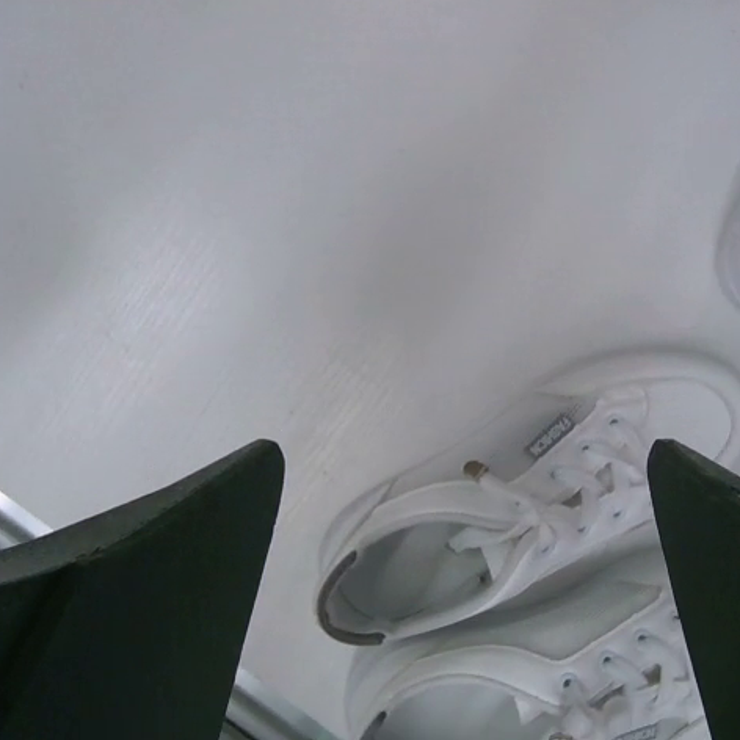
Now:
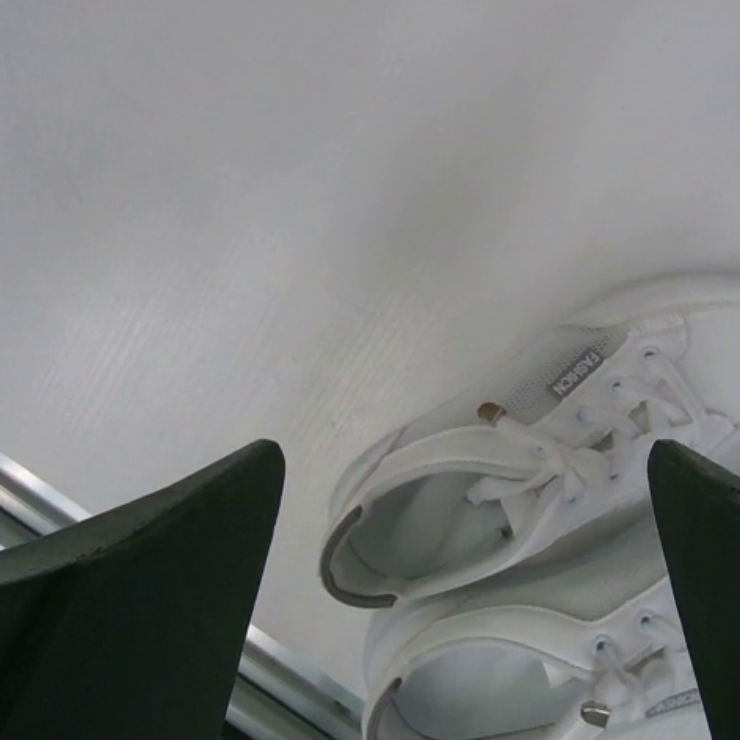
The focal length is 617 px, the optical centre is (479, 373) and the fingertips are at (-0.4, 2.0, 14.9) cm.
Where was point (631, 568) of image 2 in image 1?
[594, 612]
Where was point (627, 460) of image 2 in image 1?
[594, 514]
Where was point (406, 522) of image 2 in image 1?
[392, 568]
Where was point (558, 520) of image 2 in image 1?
[533, 567]
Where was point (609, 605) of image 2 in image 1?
[575, 646]
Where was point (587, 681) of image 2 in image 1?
[554, 715]
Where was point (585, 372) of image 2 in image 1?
[558, 435]
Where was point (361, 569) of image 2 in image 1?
[349, 611]
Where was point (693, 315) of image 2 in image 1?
[652, 388]
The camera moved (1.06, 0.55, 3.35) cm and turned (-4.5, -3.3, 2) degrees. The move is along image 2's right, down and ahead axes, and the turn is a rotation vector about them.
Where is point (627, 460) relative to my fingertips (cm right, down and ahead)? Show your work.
Match in image 1: (594, 514)
Lens distortion: small
With the camera's turn undone = (594, 514) rotated by (4.5, 3.3, -2) degrees = (633, 461)
Shift in x = 633 - 627 = 6 px, too small to triangulate
Estimated depth ≈ 23.6 cm
Right of the camera = (x - centre x) * depth / focal length = (627 - 479) * 23.6 / 617 = 5.7 cm
Down from the camera = (y - centre y) * depth / focal length = (460 - 373) * 23.6 / 617 = 3.3 cm
Offset = (right, down, depth) - fingertips = (5.7, 3.3, 23.6) - (-0.4, 2.0, 14.9) = (6.1, 1.3, 8.7) cm
Would closing now pinch that exact spot? no
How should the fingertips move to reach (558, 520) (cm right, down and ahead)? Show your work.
Match in image 1: (533, 567)
Lens distortion: small
With the camera's turn undone = (533, 567) rotated by (4.5, 3.3, -2) degrees = (573, 514)
Shift in x = 573 - 558 = 15 px
Pixels from centre = 573 - 479 = 94 px
Depth = (focal length * move right - pixels from centre * move ahead) / shift = (617 * 1.06 - 94 * 3.35) / 15 = (654.02 - 314.9) / 15 = 339.12 / 15 = 22.6 cm
Right of the camera = (x - centre x) * depth / focal length = (558 - 479) * 22.6 / 617 = 2.9 cm
Down from the camera = (y - centre y) * depth / focal length = (520 - 373) * 22.6 / 617 = 5.4 cm
Offset = (right, down, depth) - fingertips = (2.9, 5.4, 22.6) - (-0.4, 2.0, 14.9) = (3.3, 3.4, 7.7) cm
Would closing now pinch that exact spot? no
